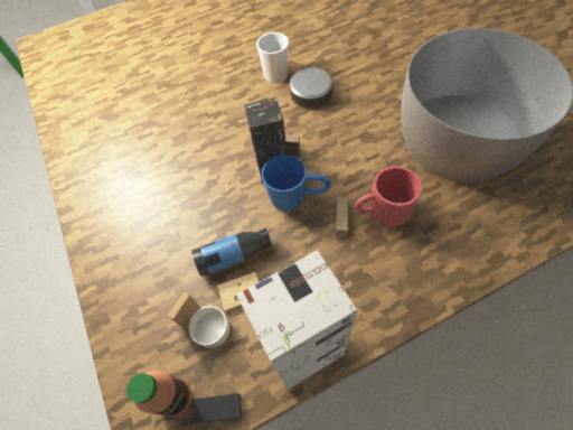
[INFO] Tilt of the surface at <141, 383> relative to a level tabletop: 0 degrees
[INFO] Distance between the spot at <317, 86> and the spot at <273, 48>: 0.136 meters
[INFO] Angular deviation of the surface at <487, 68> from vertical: 8 degrees
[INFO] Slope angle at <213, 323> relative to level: 0 degrees
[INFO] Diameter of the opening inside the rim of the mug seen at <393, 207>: 0.065 meters
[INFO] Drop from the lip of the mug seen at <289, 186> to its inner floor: 0.071 meters
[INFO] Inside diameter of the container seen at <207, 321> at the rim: 0.052 meters
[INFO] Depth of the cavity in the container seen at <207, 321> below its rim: 0.024 meters
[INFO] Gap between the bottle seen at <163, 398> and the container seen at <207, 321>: 0.051 meters
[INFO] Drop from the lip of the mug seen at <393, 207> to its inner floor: 0.068 meters
